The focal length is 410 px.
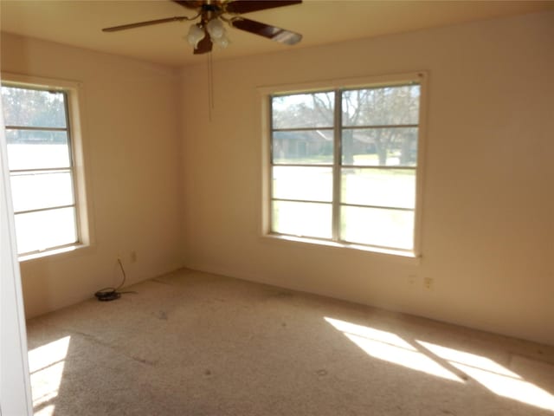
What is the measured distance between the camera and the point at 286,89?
4.25 metres

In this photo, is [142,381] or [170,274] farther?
[170,274]

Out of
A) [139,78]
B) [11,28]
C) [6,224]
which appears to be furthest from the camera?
[139,78]

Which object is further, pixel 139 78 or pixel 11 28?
pixel 139 78

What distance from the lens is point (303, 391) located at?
262 centimetres

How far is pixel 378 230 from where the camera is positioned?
4.02 meters

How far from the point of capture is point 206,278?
487cm

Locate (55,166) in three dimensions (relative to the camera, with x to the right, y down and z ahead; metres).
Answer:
(-2.15, -0.40, 3.96)

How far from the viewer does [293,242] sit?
4418 mm

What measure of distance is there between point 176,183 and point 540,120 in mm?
3850

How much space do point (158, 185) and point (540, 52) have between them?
3.96 metres

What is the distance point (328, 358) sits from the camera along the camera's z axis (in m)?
3.03

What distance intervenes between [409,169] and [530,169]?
95cm

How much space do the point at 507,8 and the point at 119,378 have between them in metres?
3.79

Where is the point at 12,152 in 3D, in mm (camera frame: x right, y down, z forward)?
(-2338, -494, 3605)

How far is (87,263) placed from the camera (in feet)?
13.8

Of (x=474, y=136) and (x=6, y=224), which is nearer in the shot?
(x=6, y=224)

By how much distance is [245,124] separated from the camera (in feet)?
15.0

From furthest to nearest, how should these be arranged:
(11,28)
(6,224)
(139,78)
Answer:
(139,78) > (11,28) > (6,224)

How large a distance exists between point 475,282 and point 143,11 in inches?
134

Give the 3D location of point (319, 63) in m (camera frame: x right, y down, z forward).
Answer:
(0.42, -1.42, 4.03)

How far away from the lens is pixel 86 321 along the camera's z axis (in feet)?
12.0

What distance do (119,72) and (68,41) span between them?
67 cm
